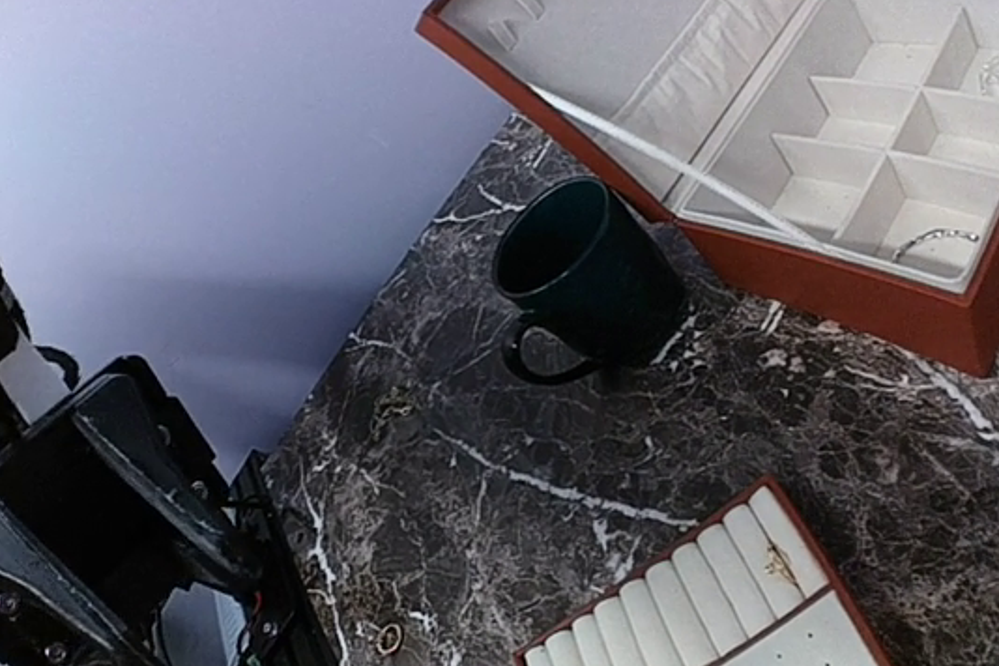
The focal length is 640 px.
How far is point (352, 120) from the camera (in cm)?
67.9
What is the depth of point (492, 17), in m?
0.294
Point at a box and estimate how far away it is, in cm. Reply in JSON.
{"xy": [678, 73], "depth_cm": 32.5}
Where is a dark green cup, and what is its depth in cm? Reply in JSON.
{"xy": [582, 270], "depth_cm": 32.7}
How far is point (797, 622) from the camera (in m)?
0.219
